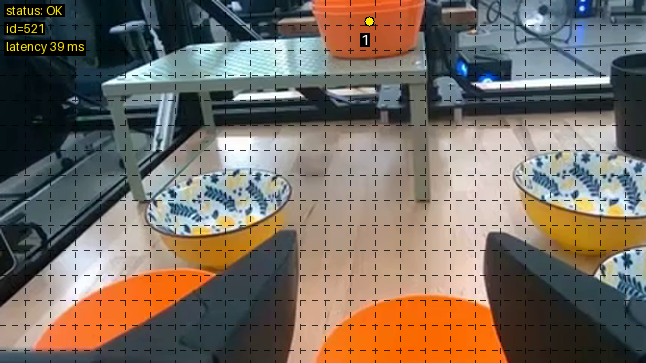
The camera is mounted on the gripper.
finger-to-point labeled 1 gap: 405 mm.
